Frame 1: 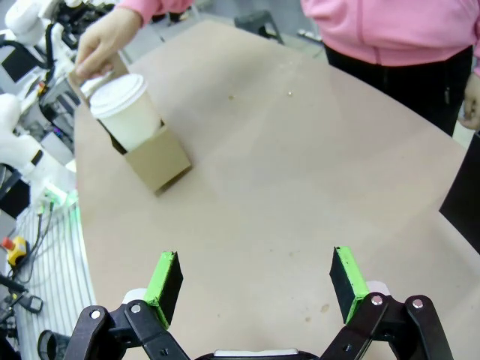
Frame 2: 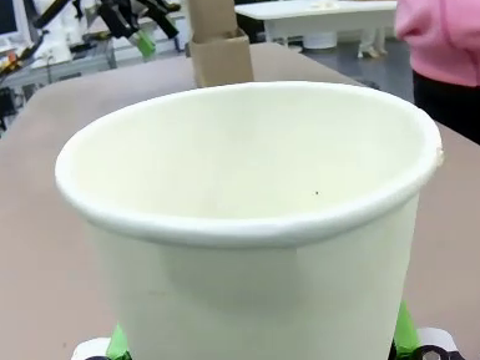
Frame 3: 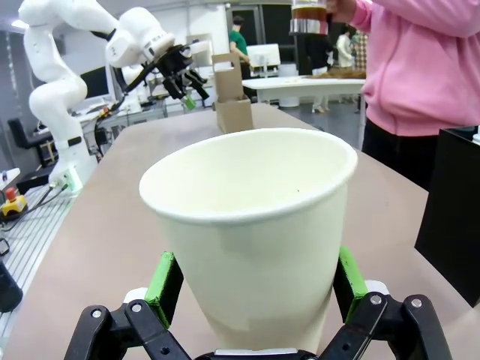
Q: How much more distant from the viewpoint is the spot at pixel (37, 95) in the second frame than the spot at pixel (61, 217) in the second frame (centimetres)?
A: 52.9 centimetres
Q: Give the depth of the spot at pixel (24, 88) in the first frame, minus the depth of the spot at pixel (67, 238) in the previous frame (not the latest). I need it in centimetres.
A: 180.4 centimetres
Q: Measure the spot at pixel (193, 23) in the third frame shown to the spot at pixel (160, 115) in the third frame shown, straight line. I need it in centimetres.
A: 462.1 centimetres
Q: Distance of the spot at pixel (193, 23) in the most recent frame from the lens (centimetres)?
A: 558.0 centimetres
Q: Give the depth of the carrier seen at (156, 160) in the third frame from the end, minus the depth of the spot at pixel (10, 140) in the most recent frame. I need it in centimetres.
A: -257.3 centimetres
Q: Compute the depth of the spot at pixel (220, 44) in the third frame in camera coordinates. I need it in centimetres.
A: 591.3 centimetres
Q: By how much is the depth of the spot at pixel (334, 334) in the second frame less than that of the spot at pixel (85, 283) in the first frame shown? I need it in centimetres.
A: 50.1 centimetres
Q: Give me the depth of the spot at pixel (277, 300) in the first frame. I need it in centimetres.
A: 29.7 centimetres
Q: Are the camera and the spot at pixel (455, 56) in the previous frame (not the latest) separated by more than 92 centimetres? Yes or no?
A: no
